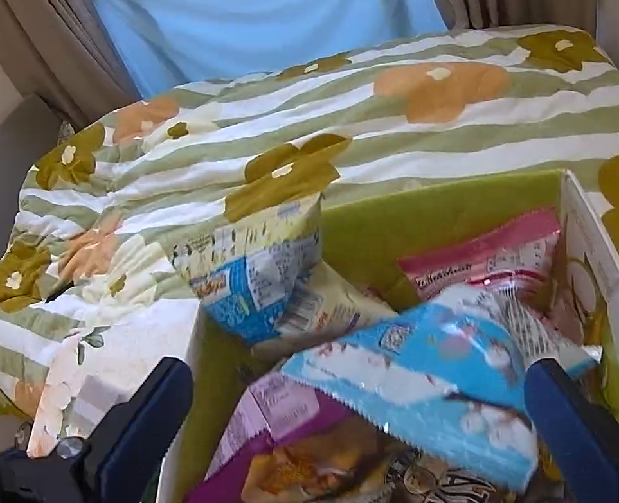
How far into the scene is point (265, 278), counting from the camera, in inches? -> Depth: 8.8 inches.
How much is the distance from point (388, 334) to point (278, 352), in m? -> Estimated: 0.087 meters.
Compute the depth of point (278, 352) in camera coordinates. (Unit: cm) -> Approximately 23.2 centimeters.
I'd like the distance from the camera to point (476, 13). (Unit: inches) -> Its depth is about 38.2 inches.
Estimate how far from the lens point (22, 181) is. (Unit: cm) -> 118.4 centimeters, roughly.
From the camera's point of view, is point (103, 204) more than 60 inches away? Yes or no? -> no
